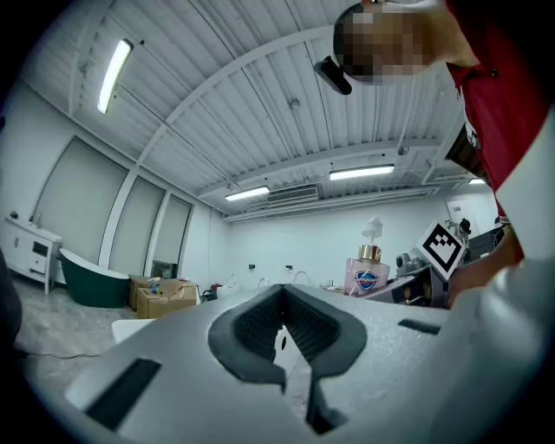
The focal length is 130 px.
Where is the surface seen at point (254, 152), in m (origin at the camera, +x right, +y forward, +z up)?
(-0.450, 2.246, 1.286)

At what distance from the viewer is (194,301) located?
1689 millimetres

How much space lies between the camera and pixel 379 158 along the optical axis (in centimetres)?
208.8

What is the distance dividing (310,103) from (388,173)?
2420 millimetres

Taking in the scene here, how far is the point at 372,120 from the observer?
1457 mm

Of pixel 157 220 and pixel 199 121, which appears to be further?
pixel 157 220

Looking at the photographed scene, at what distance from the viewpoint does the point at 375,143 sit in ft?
5.83

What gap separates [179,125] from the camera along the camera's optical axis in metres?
1.55

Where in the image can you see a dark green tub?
(91,284)

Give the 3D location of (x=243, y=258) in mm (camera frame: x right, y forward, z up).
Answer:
(-1136, 4024, -1203)

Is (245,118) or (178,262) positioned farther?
(178,262)

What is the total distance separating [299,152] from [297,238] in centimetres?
223.3

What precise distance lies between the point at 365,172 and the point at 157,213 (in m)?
4.64

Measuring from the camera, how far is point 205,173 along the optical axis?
2.79 metres

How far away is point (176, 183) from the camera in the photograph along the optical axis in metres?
2.78

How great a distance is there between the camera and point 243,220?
457.7cm

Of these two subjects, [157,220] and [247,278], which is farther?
[247,278]

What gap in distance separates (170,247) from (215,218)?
5.619 feet
